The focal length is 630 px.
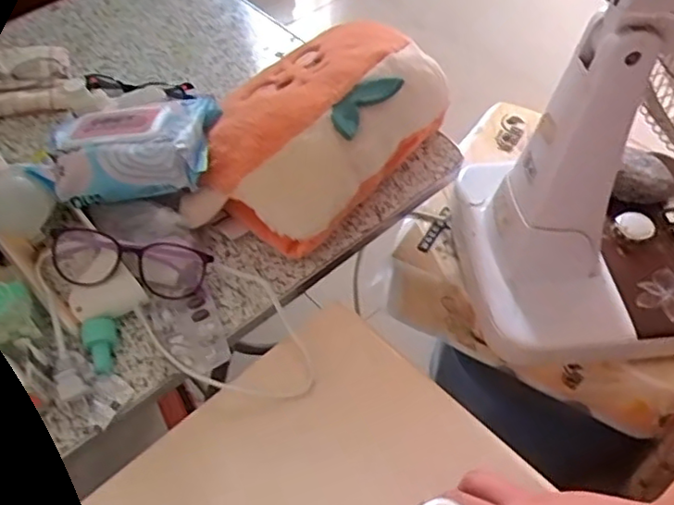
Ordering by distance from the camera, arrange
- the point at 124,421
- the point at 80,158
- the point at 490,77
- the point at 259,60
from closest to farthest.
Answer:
1. the point at 124,421
2. the point at 80,158
3. the point at 259,60
4. the point at 490,77

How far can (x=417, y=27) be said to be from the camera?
58.68 inches

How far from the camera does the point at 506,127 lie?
84.1 cm

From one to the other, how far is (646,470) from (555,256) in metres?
0.323

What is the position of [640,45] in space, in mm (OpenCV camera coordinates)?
(216, -147, 448)

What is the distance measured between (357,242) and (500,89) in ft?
3.644

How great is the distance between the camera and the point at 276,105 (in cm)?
57.6

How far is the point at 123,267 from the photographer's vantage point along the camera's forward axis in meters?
0.561

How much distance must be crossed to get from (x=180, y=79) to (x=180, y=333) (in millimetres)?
360

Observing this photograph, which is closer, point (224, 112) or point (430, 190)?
point (224, 112)

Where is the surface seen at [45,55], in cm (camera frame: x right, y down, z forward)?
(-34.9, -23.6, 75.6)

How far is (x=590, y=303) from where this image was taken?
606 mm

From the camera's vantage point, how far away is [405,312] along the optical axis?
770 mm

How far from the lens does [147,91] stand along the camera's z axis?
0.708 meters

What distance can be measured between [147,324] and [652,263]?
0.492 meters

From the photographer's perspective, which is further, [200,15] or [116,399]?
[200,15]

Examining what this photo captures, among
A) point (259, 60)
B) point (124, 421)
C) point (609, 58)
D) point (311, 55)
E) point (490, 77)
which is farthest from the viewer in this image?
point (490, 77)

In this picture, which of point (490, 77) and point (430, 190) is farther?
point (490, 77)

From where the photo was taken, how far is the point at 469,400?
812mm

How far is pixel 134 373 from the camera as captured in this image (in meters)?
0.531

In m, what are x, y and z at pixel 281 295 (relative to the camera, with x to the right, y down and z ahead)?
(-0.051, 0.040, 0.578)

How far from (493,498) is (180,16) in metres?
0.698

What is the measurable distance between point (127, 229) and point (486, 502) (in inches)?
15.22
